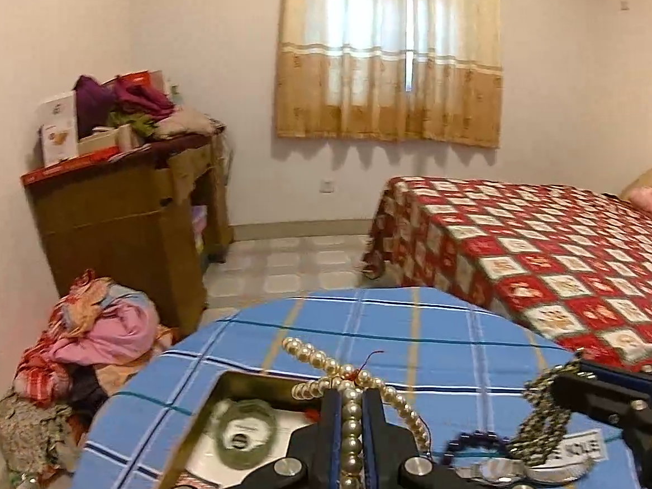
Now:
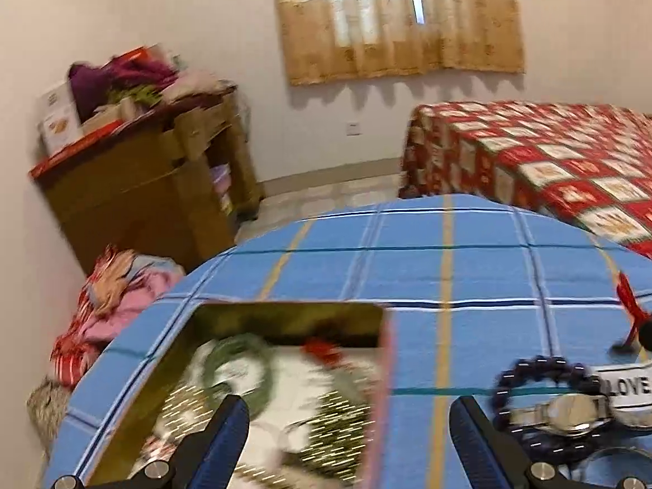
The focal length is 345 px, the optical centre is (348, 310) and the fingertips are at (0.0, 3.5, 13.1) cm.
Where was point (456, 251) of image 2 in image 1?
[420, 344]
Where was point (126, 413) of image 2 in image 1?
[174, 454]
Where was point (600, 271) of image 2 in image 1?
[532, 366]
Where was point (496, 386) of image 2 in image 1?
[444, 451]
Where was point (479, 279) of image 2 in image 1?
[436, 369]
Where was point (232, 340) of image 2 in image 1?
[246, 402]
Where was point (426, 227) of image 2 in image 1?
[398, 319]
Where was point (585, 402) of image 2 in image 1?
[507, 464]
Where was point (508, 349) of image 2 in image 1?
[454, 425]
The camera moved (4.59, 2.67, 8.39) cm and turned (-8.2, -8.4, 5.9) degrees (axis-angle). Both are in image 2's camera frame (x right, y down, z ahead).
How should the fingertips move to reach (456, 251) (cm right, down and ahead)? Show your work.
Match in image 1: (420, 344)
Lens distortion: too large to triangulate
Depth by eye: about 30.9 cm
Right of the camera: about 10.1 cm
Down from the camera: about -5.5 cm
From the fingertips = (right, down, depth) - fingertips = (10.1, -5.5, 30.9) - (0.0, 3.5, 13.1) = (10.1, -9.0, 17.8) cm
Is that point where the fingertips would close? no
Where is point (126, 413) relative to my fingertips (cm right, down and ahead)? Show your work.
Match in image 1: (174, 454)
Lens distortion: too large to triangulate
Depth by eye: about 17.3 cm
Right of the camera: about -13.7 cm
Down from the camera: about 6.3 cm
From the fingertips = (right, down, depth) - fingertips = (-13.7, 6.3, 17.3) - (0.0, 3.5, 13.1) = (-13.7, 2.8, 4.2) cm
Is that point where the fingertips would close? no
